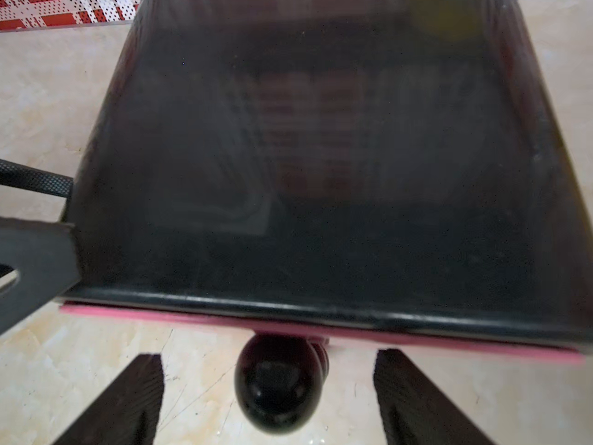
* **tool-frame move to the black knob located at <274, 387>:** right 0.3 cm, down 1.1 cm, forward 0.4 cm
